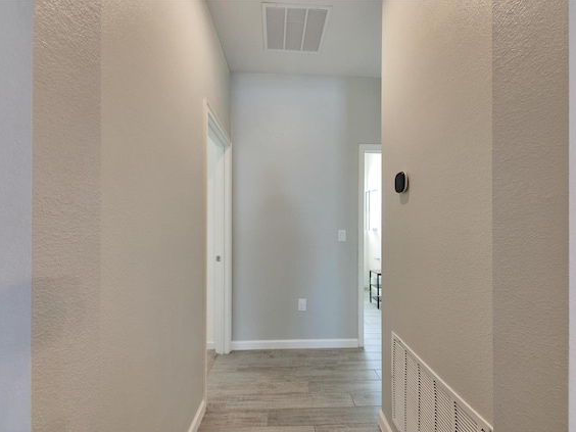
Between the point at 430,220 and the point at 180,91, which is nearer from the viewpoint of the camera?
the point at 430,220

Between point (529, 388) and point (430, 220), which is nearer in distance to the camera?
point (529, 388)

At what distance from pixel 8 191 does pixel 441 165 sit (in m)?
1.22

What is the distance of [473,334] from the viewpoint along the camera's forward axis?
85cm

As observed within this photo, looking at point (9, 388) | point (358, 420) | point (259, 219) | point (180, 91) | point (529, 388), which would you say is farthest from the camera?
point (259, 219)

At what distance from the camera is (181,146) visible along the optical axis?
1.41 metres

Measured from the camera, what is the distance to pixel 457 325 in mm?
928

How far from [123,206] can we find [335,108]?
7.68 feet

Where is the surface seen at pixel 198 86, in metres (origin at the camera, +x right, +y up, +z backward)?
(-0.54, 0.79, -1.68)

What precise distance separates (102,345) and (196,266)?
863mm

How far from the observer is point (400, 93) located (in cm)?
137

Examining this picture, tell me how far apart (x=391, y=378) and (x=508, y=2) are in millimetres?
1586

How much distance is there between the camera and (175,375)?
134 centimetres

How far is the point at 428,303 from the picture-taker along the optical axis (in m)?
1.11

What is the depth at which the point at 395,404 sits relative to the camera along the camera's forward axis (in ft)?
4.53

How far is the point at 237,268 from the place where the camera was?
8.85ft

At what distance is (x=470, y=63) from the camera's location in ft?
2.80

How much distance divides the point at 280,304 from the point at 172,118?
6.59ft

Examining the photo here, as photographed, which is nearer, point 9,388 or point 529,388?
point 9,388

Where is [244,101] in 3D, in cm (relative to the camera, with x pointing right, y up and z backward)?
(-42, 112, -270)

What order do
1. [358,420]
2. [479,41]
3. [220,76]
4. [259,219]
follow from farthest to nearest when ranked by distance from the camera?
[259,219] → [220,76] → [358,420] → [479,41]

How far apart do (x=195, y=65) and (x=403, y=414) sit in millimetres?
2134

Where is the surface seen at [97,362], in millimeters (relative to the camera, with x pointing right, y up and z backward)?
(-515, -396, -755)
